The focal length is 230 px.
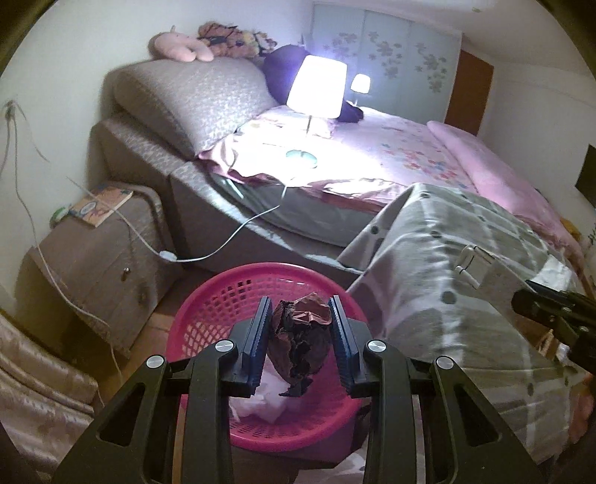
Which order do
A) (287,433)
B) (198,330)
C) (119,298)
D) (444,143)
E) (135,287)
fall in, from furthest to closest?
(444,143) → (135,287) → (119,298) → (198,330) → (287,433)

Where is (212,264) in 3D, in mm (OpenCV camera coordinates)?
(-319, 60, 811)

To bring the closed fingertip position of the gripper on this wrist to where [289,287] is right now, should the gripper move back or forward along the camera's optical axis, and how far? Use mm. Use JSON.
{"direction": "forward", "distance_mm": 156}

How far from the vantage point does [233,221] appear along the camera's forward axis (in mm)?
672

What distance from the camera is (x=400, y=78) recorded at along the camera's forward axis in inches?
95.84

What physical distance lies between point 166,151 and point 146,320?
0.609 meters

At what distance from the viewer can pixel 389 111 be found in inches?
111.08

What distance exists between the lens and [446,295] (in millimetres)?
191

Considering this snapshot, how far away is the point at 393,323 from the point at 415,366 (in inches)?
6.99

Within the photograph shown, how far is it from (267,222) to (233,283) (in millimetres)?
455

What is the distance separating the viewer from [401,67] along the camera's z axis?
2.307m

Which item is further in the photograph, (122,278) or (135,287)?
(135,287)

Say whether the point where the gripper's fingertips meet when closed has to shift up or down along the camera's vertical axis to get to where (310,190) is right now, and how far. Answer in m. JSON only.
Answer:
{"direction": "up", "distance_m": 0.200}

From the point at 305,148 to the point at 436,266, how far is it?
72.3cm

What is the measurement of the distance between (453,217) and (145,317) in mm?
939

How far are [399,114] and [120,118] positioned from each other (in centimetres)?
348.0

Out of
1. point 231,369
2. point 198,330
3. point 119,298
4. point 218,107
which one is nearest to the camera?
point 231,369

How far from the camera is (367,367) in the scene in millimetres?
71

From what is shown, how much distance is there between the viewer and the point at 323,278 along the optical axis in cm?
26.8

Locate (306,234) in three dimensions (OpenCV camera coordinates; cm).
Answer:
(2.5, -4.2, 71.4)

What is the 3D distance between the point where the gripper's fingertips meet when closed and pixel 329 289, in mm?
137

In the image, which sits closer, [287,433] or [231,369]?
[231,369]

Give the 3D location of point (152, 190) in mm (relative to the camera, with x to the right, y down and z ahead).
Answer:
(-472, -185, 620)

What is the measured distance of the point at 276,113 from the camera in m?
1.001

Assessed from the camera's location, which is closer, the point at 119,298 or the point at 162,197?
the point at 119,298

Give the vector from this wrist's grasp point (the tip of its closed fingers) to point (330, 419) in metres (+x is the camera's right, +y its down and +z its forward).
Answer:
(0.028, 0.117, 0.030)

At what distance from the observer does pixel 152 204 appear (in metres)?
0.619
